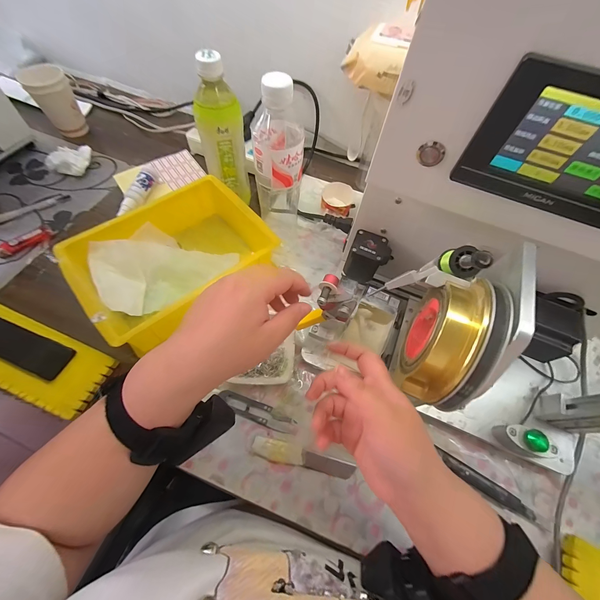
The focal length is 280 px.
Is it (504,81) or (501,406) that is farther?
(501,406)

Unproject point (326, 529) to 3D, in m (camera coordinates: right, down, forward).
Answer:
(0.029, 0.248, 0.300)

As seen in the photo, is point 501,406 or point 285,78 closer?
point 285,78

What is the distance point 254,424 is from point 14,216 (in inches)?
20.32

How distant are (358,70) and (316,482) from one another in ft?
1.720

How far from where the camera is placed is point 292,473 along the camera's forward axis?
1.065 ft

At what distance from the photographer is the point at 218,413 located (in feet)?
0.862

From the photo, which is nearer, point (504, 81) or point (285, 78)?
point (504, 81)

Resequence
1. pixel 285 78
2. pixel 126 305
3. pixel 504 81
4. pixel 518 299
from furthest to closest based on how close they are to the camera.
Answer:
pixel 126 305 > pixel 285 78 > pixel 518 299 > pixel 504 81

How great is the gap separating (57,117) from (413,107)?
2.253ft

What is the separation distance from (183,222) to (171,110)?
348 mm

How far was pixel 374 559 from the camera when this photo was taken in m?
0.217

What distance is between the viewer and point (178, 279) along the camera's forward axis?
42.4 cm

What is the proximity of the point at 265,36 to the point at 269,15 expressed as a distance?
0.089 feet

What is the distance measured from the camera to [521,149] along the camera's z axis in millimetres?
200

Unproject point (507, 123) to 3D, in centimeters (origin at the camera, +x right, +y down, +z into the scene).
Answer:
(14.3, -12.2, 19.1)

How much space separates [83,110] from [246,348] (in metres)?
0.713

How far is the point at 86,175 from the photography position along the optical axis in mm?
518

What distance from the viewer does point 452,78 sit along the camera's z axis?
188 millimetres

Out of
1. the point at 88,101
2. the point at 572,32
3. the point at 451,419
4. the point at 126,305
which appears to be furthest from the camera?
the point at 88,101

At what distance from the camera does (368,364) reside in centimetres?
24.5

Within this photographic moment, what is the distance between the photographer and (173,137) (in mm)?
624

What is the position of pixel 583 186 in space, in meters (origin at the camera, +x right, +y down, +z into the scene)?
(0.208, -0.083, 0.203)
